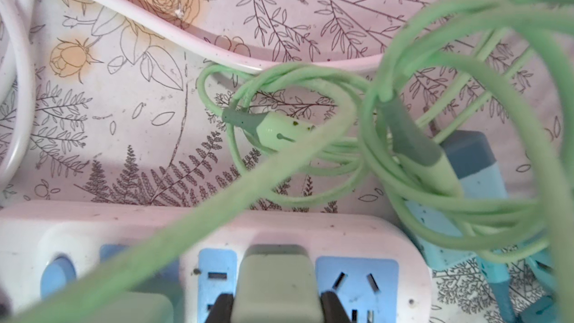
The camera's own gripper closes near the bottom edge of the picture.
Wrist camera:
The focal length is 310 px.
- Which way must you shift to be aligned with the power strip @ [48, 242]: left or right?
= left
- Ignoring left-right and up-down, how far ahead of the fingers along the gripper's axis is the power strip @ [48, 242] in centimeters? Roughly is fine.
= 3
